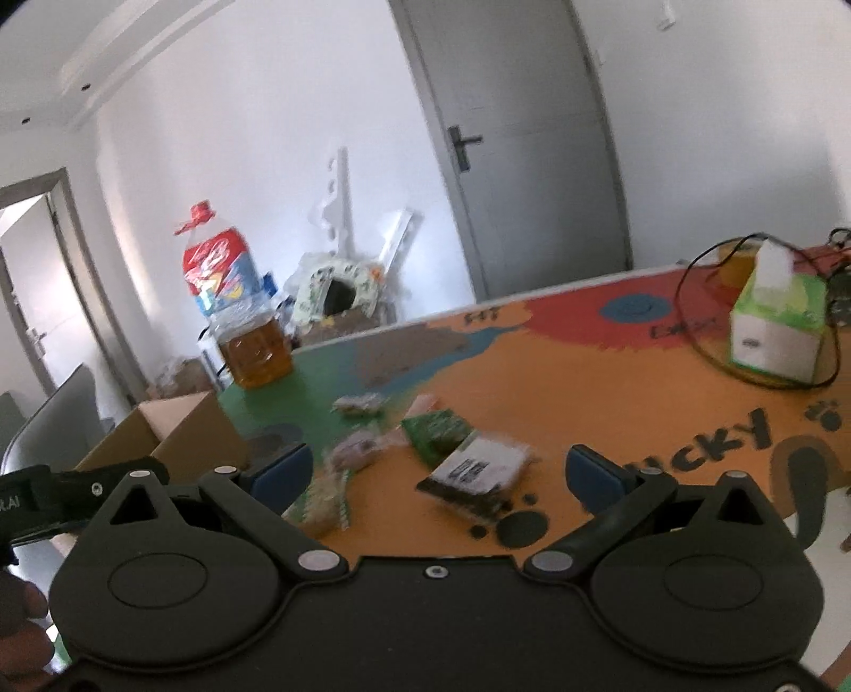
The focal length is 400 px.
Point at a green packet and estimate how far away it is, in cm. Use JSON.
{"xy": [435, 433], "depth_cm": 31.4}
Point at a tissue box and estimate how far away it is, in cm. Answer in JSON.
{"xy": [772, 342], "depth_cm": 25.6}
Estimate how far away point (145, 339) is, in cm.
231.5
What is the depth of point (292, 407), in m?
0.49
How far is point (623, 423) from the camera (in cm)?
29.9
